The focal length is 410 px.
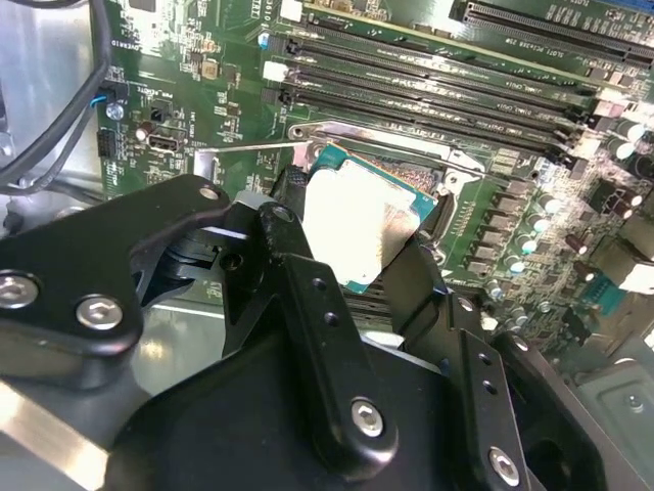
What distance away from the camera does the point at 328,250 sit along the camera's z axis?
0.149 meters

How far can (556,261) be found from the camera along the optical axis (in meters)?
0.243

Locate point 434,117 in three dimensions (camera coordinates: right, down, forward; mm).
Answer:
(53, -61, 195)

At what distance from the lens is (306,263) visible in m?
0.091

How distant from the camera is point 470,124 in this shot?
197 millimetres

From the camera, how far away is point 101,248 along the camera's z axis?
71mm

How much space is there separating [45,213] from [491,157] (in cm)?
25.7

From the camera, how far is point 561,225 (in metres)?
0.229

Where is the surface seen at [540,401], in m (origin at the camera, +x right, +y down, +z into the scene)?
(0.052, 0.038, 0.098)

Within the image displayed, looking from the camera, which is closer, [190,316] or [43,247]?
[43,247]

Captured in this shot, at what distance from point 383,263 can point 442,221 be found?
0.084 meters

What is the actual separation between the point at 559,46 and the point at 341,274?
13.9cm

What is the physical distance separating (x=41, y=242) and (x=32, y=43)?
7.08 inches

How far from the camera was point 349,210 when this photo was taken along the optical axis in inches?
5.48

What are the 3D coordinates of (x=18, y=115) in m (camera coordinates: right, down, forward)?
(-0.158, -0.066, 0.207)

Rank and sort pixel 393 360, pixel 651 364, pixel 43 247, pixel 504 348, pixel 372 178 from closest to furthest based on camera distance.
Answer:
pixel 43 247 < pixel 393 360 < pixel 504 348 < pixel 372 178 < pixel 651 364

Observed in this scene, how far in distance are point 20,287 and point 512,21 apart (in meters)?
0.196

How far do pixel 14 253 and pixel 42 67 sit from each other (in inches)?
7.17

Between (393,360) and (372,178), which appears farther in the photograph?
(372,178)

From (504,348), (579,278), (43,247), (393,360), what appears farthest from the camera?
(579,278)

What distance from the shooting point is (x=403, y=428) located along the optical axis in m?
0.072

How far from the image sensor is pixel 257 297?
0.096m

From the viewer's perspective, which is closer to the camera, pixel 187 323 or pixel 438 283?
pixel 438 283
